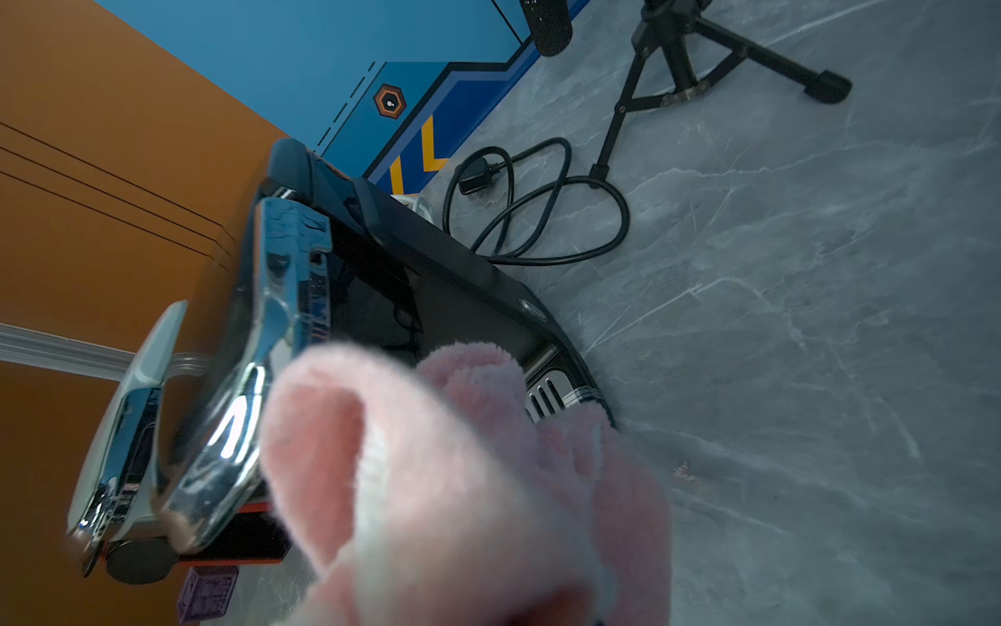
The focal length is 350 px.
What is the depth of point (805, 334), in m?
0.204
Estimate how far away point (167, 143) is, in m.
0.503
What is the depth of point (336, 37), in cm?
47.1
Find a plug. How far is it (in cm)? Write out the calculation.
Pixel: (477, 175)
Endpoints: (459, 189), (490, 167)
Apparent size = √((490 - 459)² + (189 - 167)²) = 38 px
Actual size ≈ 4.7 cm
Distance from the camera = focal length × actual size / apparent size = 350 × 4.7 / 38 = 43.3 cm
